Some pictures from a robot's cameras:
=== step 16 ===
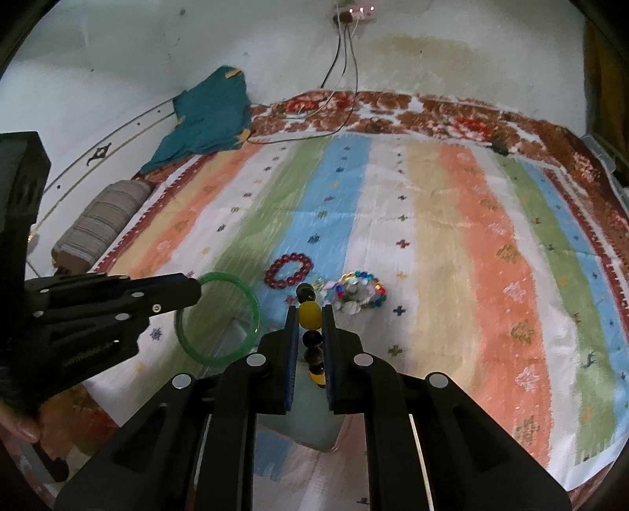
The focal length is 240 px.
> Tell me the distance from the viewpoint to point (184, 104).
0.92 m
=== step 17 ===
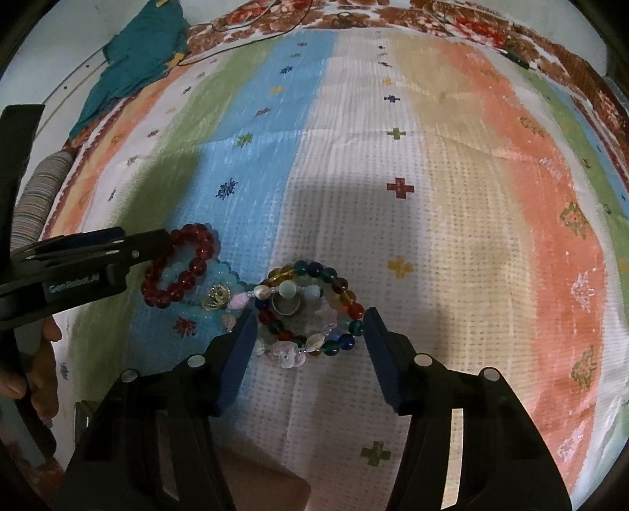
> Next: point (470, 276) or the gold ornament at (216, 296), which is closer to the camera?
point (470, 276)
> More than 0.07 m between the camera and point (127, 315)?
yes
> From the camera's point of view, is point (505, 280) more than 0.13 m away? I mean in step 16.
yes
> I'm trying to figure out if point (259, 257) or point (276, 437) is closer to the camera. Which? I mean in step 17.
point (276, 437)
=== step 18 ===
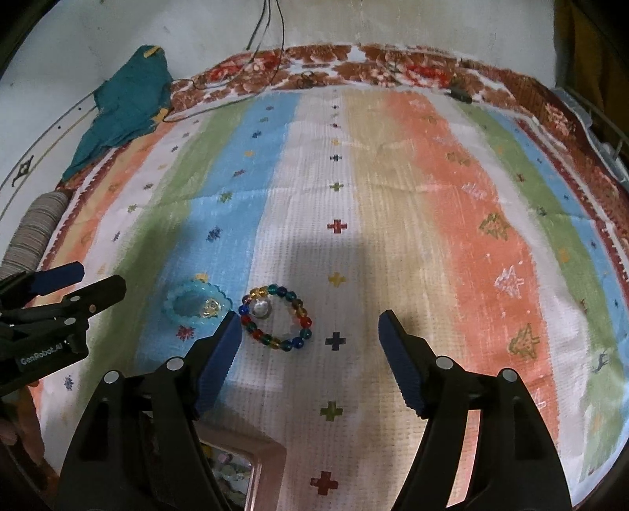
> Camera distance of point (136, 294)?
0.23 m
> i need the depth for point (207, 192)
0.31 m
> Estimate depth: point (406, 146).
0.33 m
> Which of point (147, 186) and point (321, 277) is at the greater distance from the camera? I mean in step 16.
point (147, 186)
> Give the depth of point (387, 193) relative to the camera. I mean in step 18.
0.27 m
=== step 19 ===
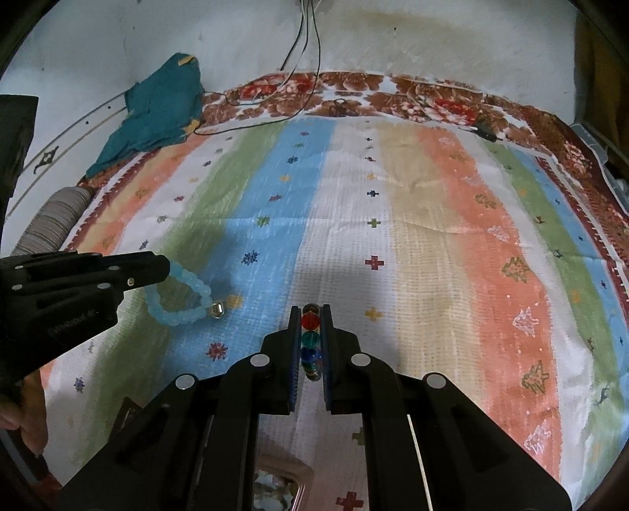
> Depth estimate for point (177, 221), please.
0.34 m
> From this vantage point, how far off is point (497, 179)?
0.36 m
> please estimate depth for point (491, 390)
0.15 m
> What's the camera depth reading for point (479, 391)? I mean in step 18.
0.06 m
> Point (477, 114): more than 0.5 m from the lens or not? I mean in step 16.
yes
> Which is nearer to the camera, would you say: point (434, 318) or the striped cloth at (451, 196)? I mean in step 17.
point (434, 318)
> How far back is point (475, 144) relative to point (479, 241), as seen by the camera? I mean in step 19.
0.19 m
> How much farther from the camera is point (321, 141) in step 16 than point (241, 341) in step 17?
0.58 m
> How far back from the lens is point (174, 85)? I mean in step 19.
0.67 m
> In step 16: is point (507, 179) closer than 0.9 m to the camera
yes
